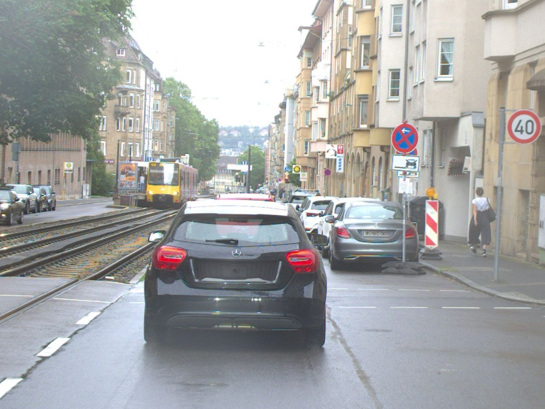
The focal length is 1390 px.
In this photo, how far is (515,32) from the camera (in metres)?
34.5

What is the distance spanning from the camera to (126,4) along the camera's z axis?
65.1m

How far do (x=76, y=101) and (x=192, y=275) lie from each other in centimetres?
5194

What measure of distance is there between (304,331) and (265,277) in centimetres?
64

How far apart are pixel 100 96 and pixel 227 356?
5449 cm

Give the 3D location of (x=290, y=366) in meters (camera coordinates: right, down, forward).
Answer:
(0.16, 1.44, 12.39)

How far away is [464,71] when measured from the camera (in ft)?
141

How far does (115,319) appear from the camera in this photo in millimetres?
15687

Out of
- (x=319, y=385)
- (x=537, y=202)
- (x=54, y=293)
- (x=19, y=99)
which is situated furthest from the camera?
(x=19, y=99)

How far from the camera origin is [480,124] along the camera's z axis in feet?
136

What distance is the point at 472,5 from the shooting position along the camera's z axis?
4290 cm

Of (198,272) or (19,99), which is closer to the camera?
(198,272)

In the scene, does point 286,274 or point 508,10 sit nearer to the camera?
point 286,274

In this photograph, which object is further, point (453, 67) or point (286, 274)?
point (453, 67)

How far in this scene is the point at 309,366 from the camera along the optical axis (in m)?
12.5

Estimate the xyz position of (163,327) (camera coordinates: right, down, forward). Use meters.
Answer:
(-1.00, 1.12, 12.74)

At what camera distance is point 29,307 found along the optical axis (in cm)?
1683

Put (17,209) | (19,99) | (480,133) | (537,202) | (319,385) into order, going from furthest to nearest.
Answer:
(19,99), (17,209), (480,133), (537,202), (319,385)

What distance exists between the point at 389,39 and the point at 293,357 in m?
53.4

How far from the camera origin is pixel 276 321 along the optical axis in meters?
12.6

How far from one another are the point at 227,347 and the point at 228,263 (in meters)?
0.79

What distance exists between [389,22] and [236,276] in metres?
51.5

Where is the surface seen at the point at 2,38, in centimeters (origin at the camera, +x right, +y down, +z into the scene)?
(-831, -507, 4268)
